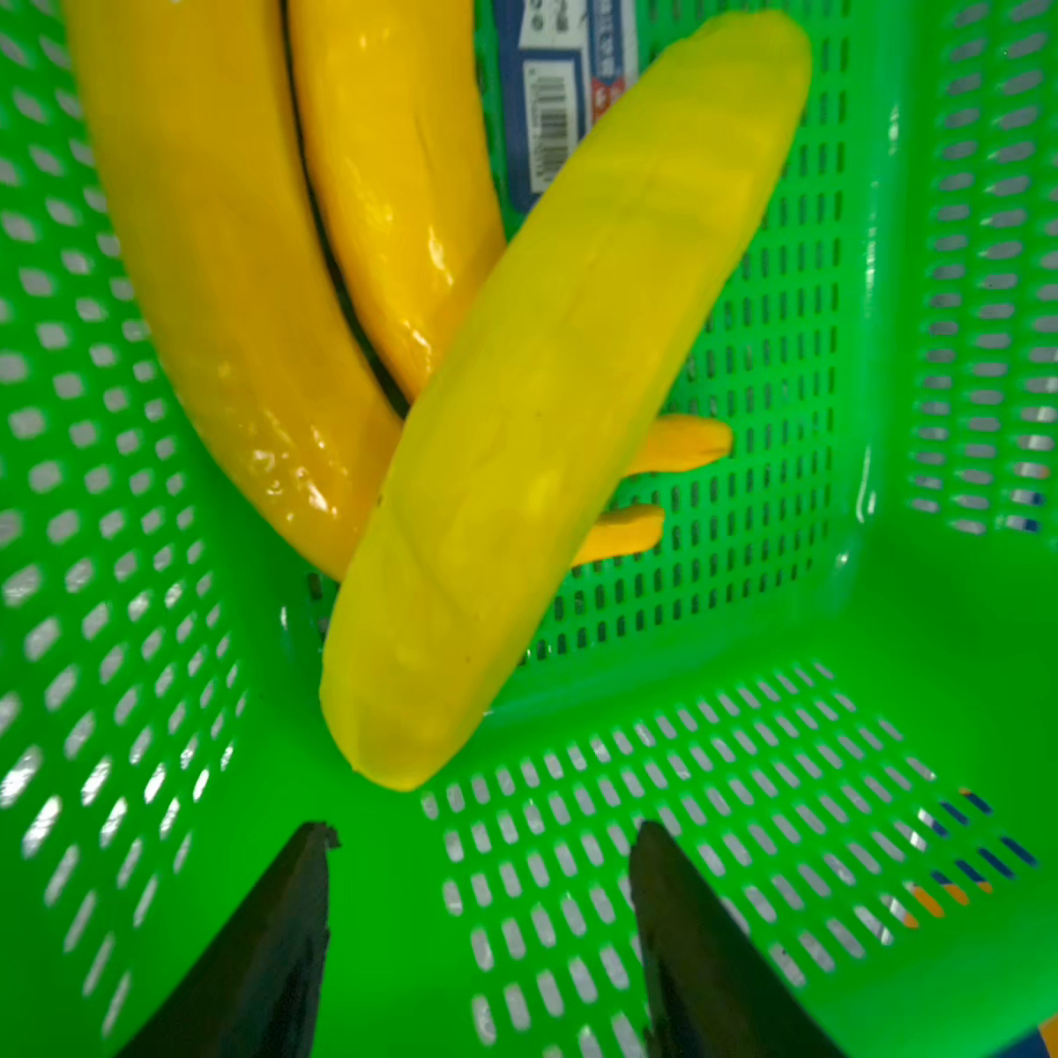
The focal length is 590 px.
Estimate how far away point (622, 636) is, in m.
0.19
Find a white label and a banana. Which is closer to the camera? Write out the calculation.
White label: pixel (549, 78), depth ≈ 14.1 cm
Banana: pixel (597, 299), depth ≈ 9.5 cm
Comparison: 9.5 < 14.1
Answer: banana
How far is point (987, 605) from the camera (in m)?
0.17
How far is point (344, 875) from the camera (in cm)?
14.2
